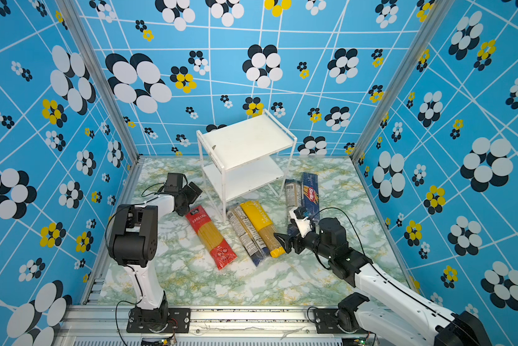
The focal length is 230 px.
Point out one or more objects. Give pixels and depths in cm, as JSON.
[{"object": "clear blue spaghetti bag", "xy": [240, 223], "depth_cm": 94.2}, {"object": "white metal two-tier shelf", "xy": [239, 157], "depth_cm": 76.6}, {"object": "clear dark spaghetti bag", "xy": [293, 188], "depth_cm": 105.5}, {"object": "dark blue spaghetti box", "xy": [307, 179], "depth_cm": 108.3}]
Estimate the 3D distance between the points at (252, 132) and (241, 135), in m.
0.049
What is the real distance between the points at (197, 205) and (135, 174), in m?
0.410
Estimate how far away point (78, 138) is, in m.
0.798
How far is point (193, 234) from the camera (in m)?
0.948
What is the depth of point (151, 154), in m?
1.265
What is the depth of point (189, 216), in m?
0.971
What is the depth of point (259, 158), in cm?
76.8
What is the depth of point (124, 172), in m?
1.175
